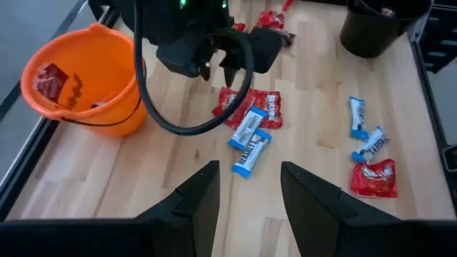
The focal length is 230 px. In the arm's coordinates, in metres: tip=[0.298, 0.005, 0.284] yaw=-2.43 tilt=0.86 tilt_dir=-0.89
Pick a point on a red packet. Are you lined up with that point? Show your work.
Red packet: at (52, 80)
Going straight down, the gripper lands at: (232, 232)
Error right in the picture ≈ -0.291 m
Error up in the picture ≈ 0.212 m
Picture right, in the arm's axes = (cos(yaw), sin(yaw)) = (cos(-2.43), sin(-2.43)) = (-0.757, -0.653)
Picture up, in the arm's axes = (-sin(yaw), cos(yaw)) = (0.653, -0.757)
Move = error right * picture right + error up * picture up = -0.291 * (-0.757, -0.653) + 0.212 * (0.653, -0.757) = (0.359, 0.030) m
New position = tip + move = (0.298, 0.005) + (0.359, 0.030) = (0.657, 0.035) m
Distance to move = sqrt(0.359^2 + 0.030^2) = 0.360 m
Lined up (within 0.02 m)? 0.360 >= 0.02, so no
